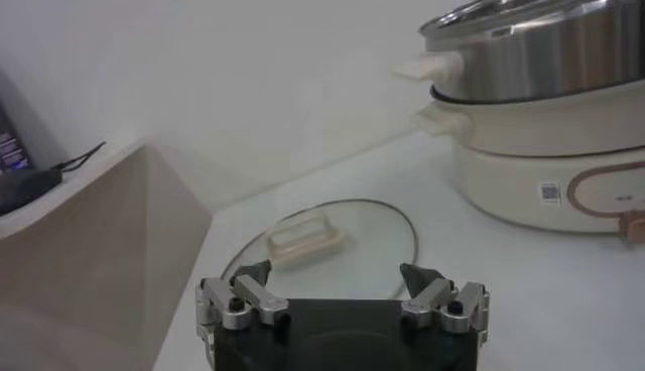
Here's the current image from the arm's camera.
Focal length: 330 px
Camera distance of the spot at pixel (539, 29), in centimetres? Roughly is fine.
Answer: 24
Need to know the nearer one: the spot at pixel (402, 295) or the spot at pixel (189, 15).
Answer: spot at pixel (402, 295)
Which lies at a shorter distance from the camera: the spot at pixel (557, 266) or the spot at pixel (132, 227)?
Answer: spot at pixel (557, 266)
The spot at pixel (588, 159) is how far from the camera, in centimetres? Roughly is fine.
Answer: 28
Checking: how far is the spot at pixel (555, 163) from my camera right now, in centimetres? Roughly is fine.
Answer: 29
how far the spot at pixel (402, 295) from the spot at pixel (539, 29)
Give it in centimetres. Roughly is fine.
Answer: 26
